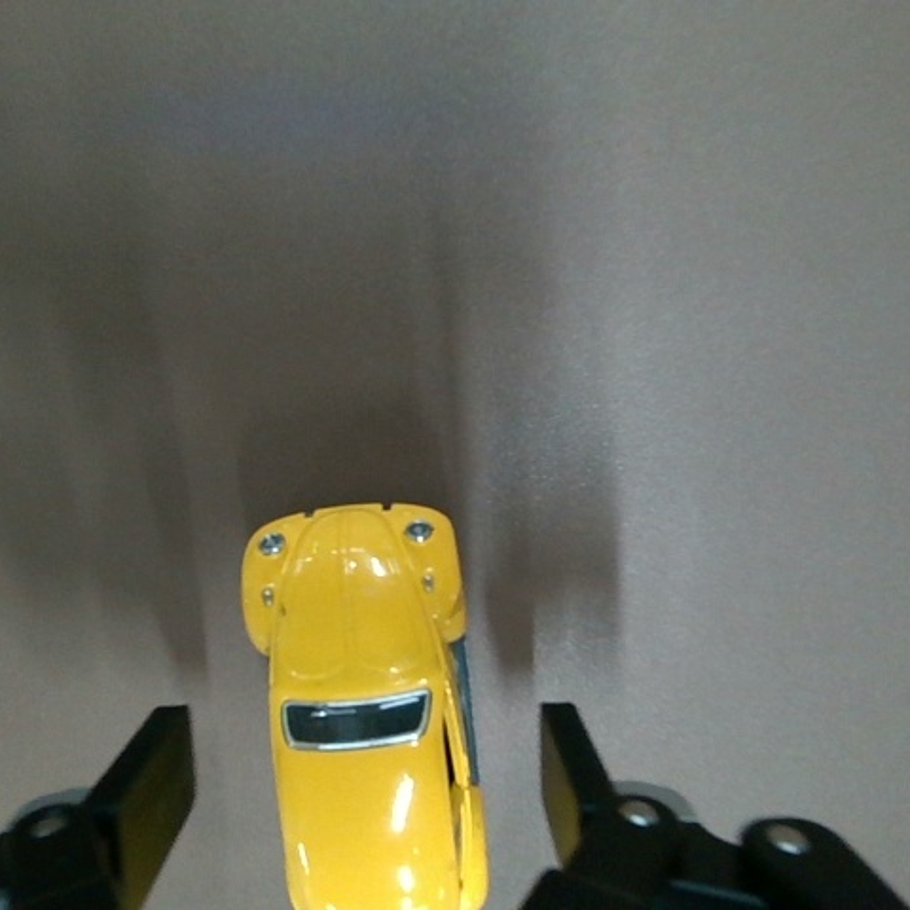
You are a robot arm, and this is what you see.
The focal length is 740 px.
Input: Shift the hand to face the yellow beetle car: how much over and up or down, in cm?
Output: left 0.1 centimeters, then up 3.7 centimeters
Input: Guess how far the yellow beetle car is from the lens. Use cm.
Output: 13.4 centimeters
